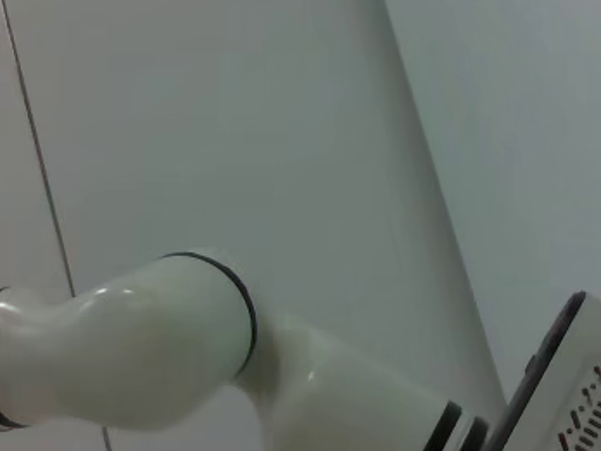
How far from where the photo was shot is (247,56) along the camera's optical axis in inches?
41.94

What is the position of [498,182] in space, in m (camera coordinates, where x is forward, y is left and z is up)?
(0.983, -0.187, 0.041)

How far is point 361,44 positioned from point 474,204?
0.22 metres

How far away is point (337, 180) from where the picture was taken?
1.07 meters

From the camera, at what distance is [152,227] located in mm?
1000

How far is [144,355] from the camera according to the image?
1.419 ft

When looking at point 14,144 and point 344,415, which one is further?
point 14,144

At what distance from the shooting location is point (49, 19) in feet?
3.31

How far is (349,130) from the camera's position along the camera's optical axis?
3.557ft

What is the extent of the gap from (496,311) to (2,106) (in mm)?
506

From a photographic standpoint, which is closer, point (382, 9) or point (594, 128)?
point (594, 128)

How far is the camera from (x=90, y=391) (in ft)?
1.44

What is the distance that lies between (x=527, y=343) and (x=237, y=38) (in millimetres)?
418

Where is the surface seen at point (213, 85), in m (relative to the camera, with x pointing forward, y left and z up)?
(1.048, 0.087, 0.139)

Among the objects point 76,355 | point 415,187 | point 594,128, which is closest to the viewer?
point 76,355

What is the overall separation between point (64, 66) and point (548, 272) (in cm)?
49.0

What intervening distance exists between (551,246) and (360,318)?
21.7 centimetres

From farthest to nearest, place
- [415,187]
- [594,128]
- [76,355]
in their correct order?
[415,187] > [594,128] > [76,355]

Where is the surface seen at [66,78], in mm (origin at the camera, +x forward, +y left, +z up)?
(1005, 221, 139)

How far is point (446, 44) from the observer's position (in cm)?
103.7

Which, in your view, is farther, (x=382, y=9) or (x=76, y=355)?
(x=382, y=9)

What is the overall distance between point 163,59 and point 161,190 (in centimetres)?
13.2

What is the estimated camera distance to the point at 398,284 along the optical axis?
106.1cm
